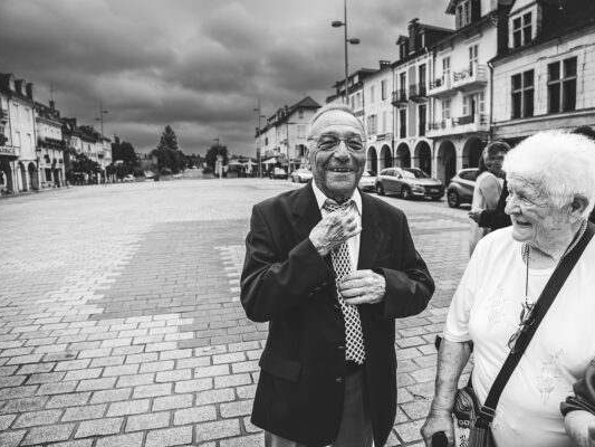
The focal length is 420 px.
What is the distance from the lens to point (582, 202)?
5.09ft

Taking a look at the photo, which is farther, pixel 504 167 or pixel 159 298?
pixel 159 298

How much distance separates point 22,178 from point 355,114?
181 ft

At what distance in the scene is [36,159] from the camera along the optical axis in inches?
2015

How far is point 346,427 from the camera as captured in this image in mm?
1832

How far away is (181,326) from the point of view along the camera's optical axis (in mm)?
4818

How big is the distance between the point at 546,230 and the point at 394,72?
122 feet

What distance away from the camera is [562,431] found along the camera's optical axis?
1.44 metres

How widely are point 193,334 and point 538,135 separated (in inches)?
154

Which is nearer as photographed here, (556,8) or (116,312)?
(116,312)

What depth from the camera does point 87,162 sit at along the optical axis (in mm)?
70835

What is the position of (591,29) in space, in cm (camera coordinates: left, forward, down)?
(-1246, 1722, -822)

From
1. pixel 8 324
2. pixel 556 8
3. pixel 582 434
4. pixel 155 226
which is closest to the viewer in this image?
pixel 582 434

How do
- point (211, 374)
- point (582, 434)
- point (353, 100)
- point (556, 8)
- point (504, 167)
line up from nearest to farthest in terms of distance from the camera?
point (582, 434)
point (504, 167)
point (211, 374)
point (556, 8)
point (353, 100)

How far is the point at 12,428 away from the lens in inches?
114

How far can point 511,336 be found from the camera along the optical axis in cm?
150

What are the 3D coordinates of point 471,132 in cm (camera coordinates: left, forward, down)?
(-1084, 2552, -566)

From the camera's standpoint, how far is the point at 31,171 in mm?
50663

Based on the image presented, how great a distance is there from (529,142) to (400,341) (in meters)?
2.99

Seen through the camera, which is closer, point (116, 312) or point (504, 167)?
point (504, 167)

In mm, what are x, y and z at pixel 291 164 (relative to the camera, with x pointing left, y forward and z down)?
(921, 72707, -10225)

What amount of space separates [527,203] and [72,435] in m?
3.06

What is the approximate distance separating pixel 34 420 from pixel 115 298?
3051mm
